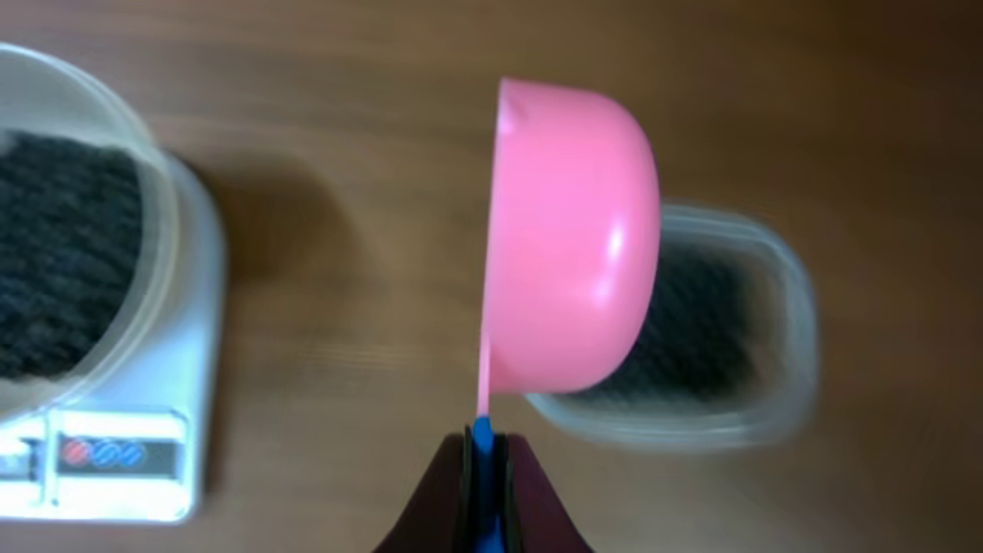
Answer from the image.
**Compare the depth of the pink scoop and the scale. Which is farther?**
It would be the scale.

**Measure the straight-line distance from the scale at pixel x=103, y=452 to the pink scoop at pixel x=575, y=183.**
The distance is about 31.3 cm.

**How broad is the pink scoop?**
Approximately 3.2 cm.

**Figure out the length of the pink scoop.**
It's about 6.2 cm long.

